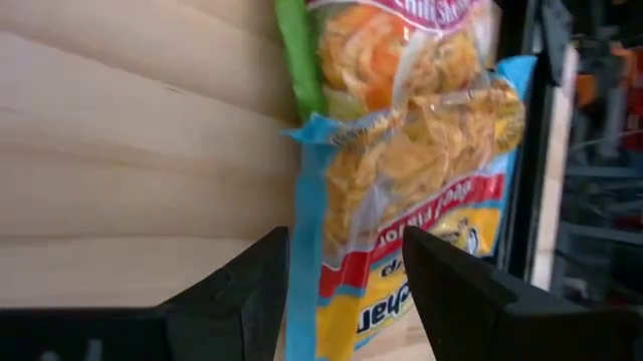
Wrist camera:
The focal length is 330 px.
You point straight at the green-edged packet at 402,50 after moving 2.5 centimeters right and 6.0 centimeters up.
Counting only the direction the gripper points, the green-edged packet at 402,50 is ahead of the jaw tips by 5.3 centimeters.
